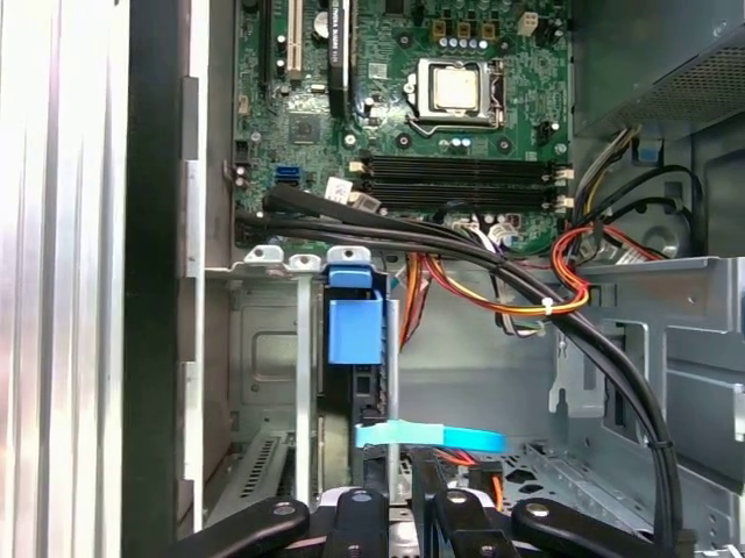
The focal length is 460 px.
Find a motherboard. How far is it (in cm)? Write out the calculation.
Position in the image: (397, 107)
Edge pixels: (235, 126), (568, 126)
Apparent size = 568 - 235 = 333 px
Physical size ≈ 24.6 cm
Distance = focal length · physical size / apparent size = 460 · 24.6 / 333 = 34.0 cm
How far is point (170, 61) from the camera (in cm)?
16.7
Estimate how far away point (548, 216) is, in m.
0.344
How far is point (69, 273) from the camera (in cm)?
33.0
